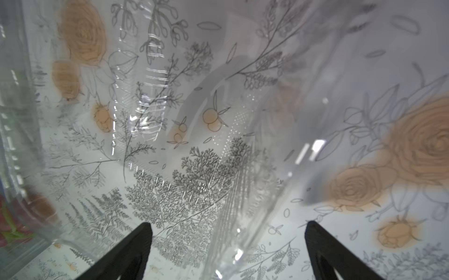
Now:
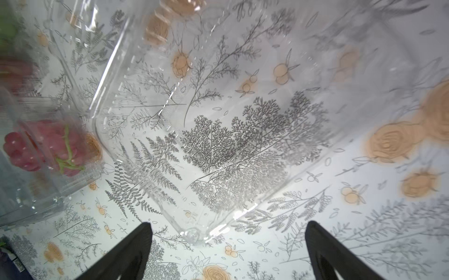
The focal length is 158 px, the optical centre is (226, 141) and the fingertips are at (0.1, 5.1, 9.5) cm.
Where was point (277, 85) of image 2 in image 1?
[210, 133]
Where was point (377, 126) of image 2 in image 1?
[335, 172]
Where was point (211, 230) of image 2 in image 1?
out of view
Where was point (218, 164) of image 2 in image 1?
[170, 219]
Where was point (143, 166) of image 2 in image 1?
[98, 224]
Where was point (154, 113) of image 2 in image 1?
[92, 170]
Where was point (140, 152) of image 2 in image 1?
[92, 211]
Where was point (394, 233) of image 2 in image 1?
out of view
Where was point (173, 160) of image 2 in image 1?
[125, 217]
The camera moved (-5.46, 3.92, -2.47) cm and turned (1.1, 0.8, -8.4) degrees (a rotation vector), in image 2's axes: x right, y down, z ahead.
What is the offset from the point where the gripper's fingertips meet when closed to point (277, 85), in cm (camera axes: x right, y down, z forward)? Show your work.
Same point in image 1: (210, 133)
Lens distortion: small
With the camera's turn undone = (210, 133) rotated by (-1.1, -0.8, 8.4) degrees = (209, 134)
Parallax in x = 209 - 277 = -68 px
Pixels from centre = 209 - 226 = -17 px
Depth = (focal length * move right - pixels from centre * move ahead) / parallax = (158 * (-5.46) - (-17) * (-2.47)) / (-68) = (-862.68 - 41.99) / (-68) = -904.67 / (-68) = 13.3 cm
Right of the camera: about 4.3 cm
Down from the camera: about -4.4 cm
Offset = (right, down, depth) - fingertips = (4.3, -4.4, 13.3) - (0.1, 5.1, 9.5) = (4.2, -9.5, 3.8) cm
Between the fingers? no
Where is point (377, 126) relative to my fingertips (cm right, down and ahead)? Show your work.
Same point in image 1: (335, 172)
Lens distortion: small
With the camera's turn undone = (335, 172) rotated by (-1.1, -0.8, 8.4) degrees = (326, 190)
Parallax in y = 190 - 126 = 64 px
Pixels from centre = 190 - 141 = 49 px
Depth = (focal length * move down - pixels from centre * move ahead) / parallax = (158 * 3.92 - 49 * (-2.47)) / 64 = (619.36 - (-121.03)) / 64 = 740.39 / 64 = 11.6 cm
Right of the camera = (x - centre x) * depth / focal length = (377 - 226) * 11.6 / 158 = 11.1 cm
Down from the camera = (y - centre y) * depth / focal length = (126 - 141) * 11.6 / 158 = -1.1 cm
Offset = (right, down, depth) - fingertips = (11.1, -1.1, 11.6) - (0.1, 5.1, 9.5) = (11.0, -6.2, 2.1) cm
Between the fingers? no
